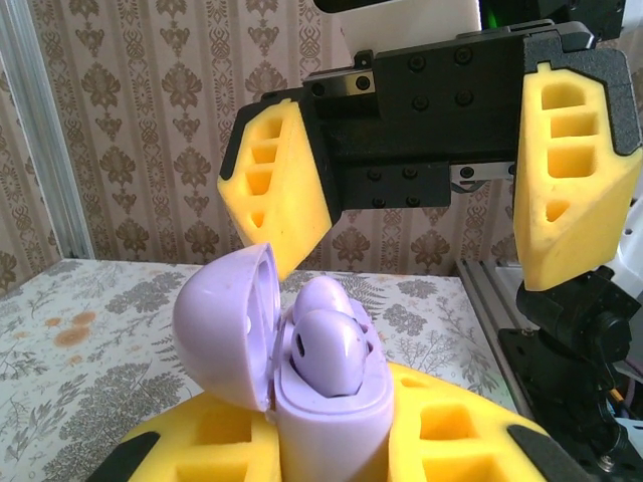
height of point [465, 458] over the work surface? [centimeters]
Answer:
26.4
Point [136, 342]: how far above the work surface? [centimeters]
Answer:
0.0
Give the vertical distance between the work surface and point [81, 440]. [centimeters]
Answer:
0.0
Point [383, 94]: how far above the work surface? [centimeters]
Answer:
30.6
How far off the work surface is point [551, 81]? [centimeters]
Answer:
31.1
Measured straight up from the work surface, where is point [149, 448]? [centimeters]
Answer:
26.2
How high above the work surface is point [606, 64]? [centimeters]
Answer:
31.6
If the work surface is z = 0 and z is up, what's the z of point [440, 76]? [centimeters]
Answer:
31.2
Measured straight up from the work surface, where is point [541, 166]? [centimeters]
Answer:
29.2
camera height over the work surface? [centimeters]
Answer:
31.4
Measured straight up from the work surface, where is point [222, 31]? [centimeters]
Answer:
36.9
